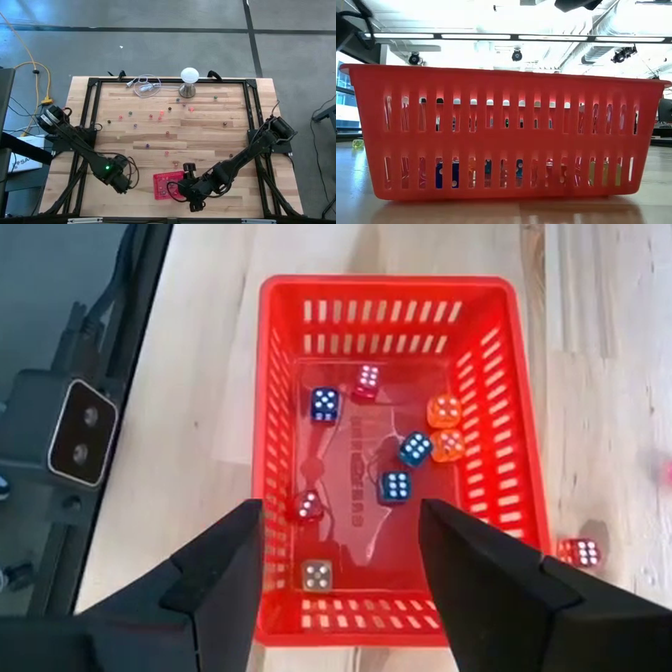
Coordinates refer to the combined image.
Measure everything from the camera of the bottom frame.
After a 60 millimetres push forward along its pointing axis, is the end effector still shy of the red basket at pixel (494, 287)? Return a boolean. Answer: True
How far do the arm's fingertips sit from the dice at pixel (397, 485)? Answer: Approximately 124 millimetres.
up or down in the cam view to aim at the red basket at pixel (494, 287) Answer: Up.
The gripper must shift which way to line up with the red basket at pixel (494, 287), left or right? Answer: Right.
